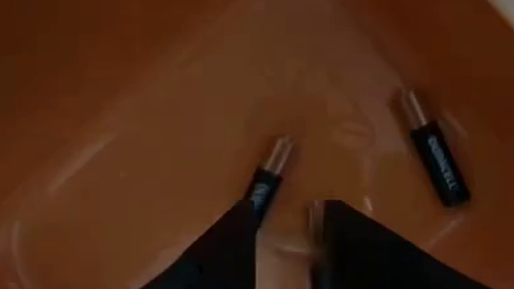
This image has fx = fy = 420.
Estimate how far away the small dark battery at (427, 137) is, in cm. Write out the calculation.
Real span ~ 4.4 cm
Opposite edges: (406, 90), (457, 204)
Span in pixels = sqrt((457 - 406)**2 + (204 - 90)**2) = 125 px
Distance from the camera = focal length * real span / span in pixels = 420 * 4.4 / 125 = 14.8 cm
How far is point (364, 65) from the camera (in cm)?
15.0
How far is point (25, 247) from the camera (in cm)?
16.7
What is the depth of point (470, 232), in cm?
15.0
